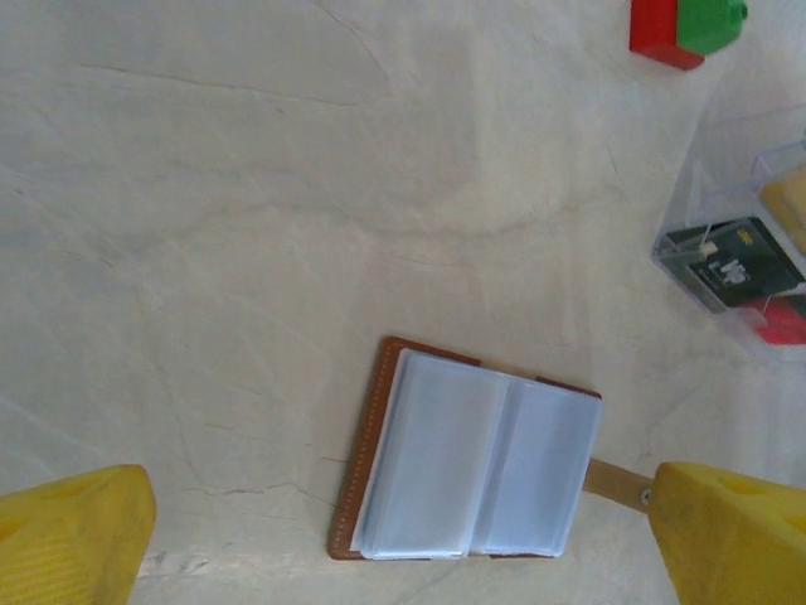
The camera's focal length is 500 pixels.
how far r the fingers from the yellow credit card at (787, 203)
A rough figure will do.
Roughly 34 centimeters.

how far r the fingers from the black chip card at (732, 265)
A rough figure will do.
Roughly 32 centimeters.

how far r the fingers from the card holder at (472, 465)
A rough figure will do.
Roughly 17 centimeters.

